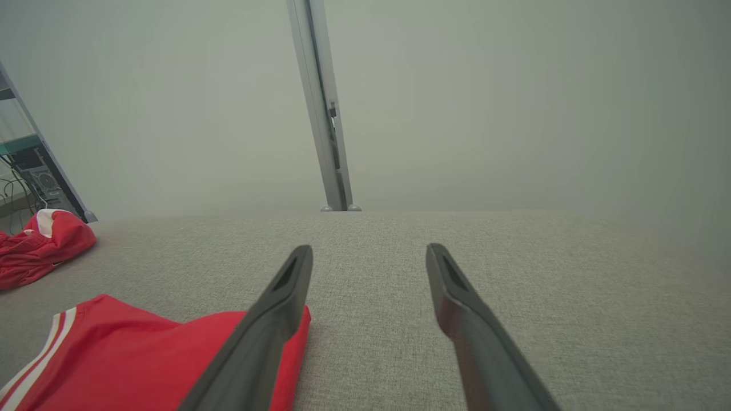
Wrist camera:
depth of the spot at (x=386, y=281)
271 millimetres

Estimate how far from the lens the spot at (x=615, y=136) is.
532 millimetres

Can you tell how far the spot at (x=531, y=41) is from the camera?
490 millimetres

Given the spot at (x=533, y=140) and the spot at (x=591, y=242), return the one closer to the camera.
The spot at (x=591, y=242)

Where along the depth axis is the spot at (x=314, y=222), counting from the camera?
408 millimetres

Is the spot at (x=631, y=41) more distant from the camera than 200 millimetres?
Yes

From the spot at (x=531, y=41), how far is the spot at (x=591, y=242)?
398 millimetres

